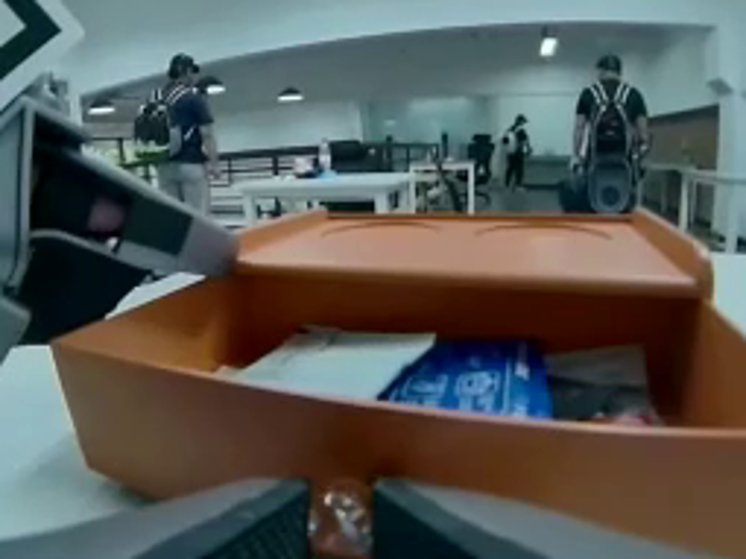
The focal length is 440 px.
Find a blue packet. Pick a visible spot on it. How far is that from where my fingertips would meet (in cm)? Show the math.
Where the fingertips would meet: pixel (319, 470), depth ≈ 10.7 cm
Blue packet: pixel (501, 379), depth ≈ 15.8 cm
Forward = object depth - fingertip depth = 15.8 - 10.7 = 5.1 cm
Right of the fingertips ≈ 6.5 cm
Down from the fingertips ≈ -0.9 cm
Distance = √(forward² + right² + down²) = √(5.1² + 6.5² + (-0.9)²) = 8.3 cm
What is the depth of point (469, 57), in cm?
546.4
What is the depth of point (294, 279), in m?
0.21
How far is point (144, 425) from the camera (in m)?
0.14
